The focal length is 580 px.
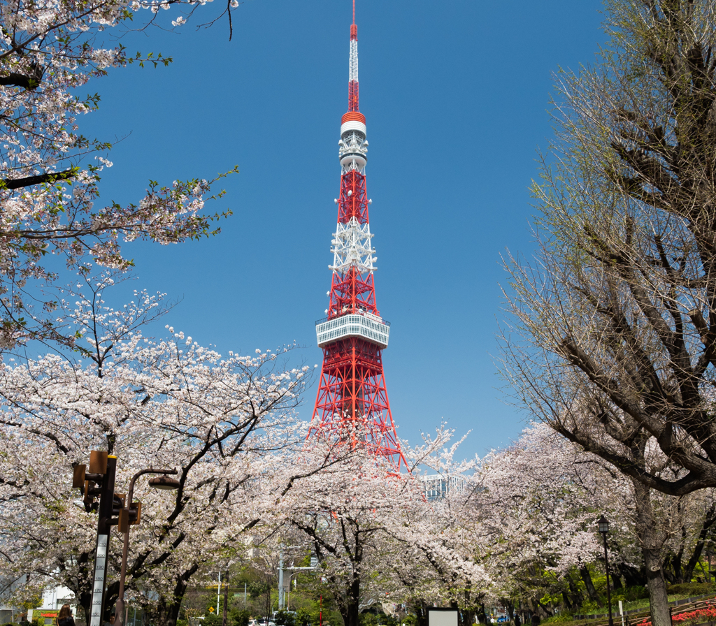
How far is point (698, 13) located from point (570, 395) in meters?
5.40

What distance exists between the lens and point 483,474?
20656mm

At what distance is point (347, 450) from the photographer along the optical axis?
13.8 meters

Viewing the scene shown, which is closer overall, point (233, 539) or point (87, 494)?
point (87, 494)

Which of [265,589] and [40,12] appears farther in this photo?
[265,589]

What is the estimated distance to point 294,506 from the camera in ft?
45.6

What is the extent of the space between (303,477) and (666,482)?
25.2 feet

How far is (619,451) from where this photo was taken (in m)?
13.7

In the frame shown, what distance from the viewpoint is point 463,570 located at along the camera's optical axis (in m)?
15.1

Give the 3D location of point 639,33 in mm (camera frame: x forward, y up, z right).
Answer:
(8156, 3939, 3959)

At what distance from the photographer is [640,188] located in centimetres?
795

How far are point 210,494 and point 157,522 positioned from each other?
1654 millimetres

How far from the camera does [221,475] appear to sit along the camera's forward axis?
1148 cm

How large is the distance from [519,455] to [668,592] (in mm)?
7613

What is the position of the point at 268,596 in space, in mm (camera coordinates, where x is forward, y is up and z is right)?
(35469, -17343, -5453)

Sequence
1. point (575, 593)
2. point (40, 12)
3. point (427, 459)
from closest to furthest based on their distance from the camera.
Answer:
point (40, 12) → point (427, 459) → point (575, 593)

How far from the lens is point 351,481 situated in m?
15.8

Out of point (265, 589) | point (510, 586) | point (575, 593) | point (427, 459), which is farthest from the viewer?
point (265, 589)

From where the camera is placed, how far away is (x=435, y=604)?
17.5 meters

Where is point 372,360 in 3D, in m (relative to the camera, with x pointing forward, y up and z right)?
(51.00, -4.15, 1.26)

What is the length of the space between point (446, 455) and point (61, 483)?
41.8ft

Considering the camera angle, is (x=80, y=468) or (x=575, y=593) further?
(x=575, y=593)

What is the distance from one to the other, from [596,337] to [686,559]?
23058 millimetres
